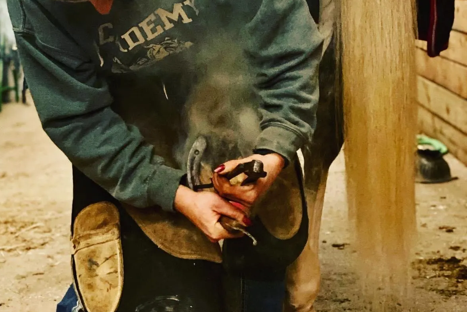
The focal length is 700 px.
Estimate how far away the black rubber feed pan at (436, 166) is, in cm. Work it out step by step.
Edges: (416, 167), (450, 168)
True size ≈ 13.1 cm
Apparent size = √((450 − 416)² + (168 − 167)²) = 34 px
Distance = focal length × true size / apparent size = 700 × 13.1 / 34 = 269.7 cm
